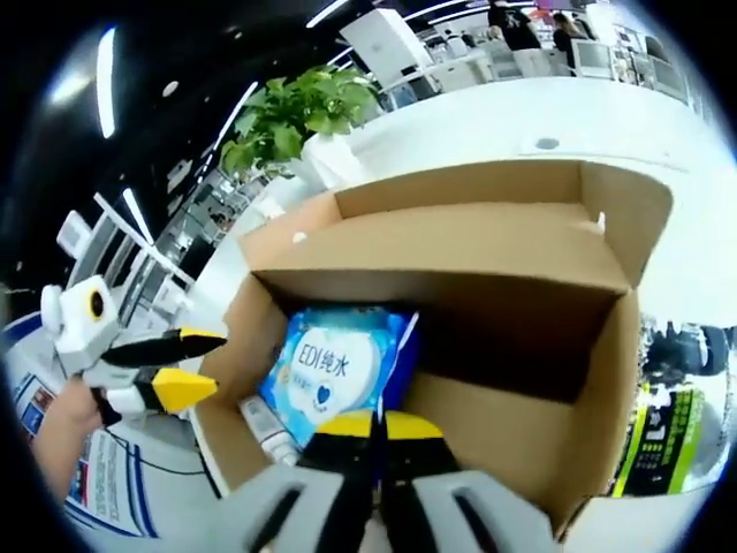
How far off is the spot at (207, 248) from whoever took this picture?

approx. 207.7 centimeters

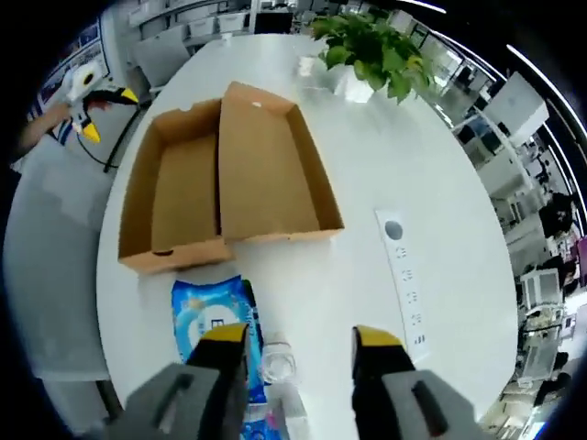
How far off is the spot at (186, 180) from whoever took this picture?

approx. 30.1 centimeters

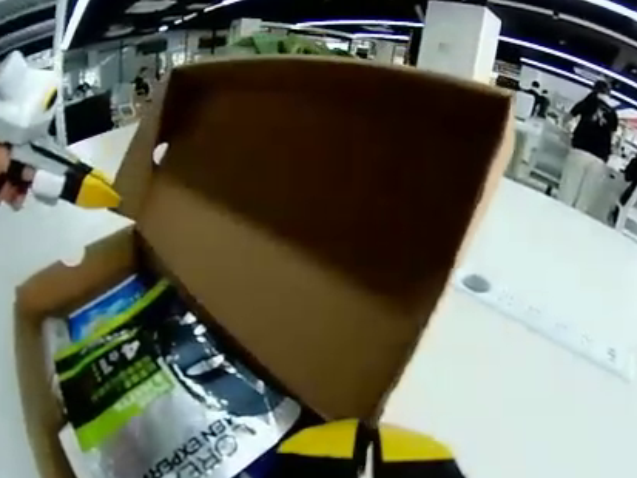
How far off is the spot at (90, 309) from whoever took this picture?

approx. 27.0 centimeters

